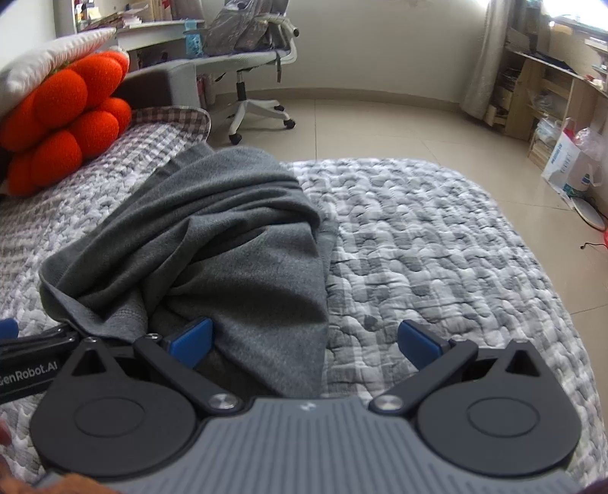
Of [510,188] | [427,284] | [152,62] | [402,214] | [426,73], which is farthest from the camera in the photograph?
[426,73]

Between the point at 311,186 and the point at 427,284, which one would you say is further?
the point at 311,186

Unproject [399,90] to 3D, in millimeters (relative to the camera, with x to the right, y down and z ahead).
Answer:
(741, -1267, 1872)

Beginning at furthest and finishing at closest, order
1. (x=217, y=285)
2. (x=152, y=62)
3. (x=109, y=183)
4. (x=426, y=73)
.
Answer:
(x=426, y=73) > (x=152, y=62) > (x=109, y=183) > (x=217, y=285)

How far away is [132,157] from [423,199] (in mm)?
531

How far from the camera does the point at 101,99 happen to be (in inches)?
17.21

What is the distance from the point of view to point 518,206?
1.00 m

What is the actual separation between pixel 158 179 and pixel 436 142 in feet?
5.29

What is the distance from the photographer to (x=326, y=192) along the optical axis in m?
0.30

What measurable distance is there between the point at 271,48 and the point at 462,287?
4.920 feet

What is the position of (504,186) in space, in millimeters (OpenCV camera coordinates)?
(989, -326, 1121)

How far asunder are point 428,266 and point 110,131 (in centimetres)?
63.8

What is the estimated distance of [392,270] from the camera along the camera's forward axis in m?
0.22

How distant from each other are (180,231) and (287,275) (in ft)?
0.23

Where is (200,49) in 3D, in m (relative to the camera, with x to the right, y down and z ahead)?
(-0.662, -1.279, 1.353)

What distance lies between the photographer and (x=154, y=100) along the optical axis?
588 millimetres

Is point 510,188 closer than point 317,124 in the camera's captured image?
Yes

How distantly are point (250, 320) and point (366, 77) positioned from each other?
2.23m

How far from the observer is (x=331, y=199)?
0.29 meters

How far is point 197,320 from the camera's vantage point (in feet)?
0.39

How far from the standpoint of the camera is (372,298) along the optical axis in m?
0.20

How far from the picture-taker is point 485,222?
270 millimetres
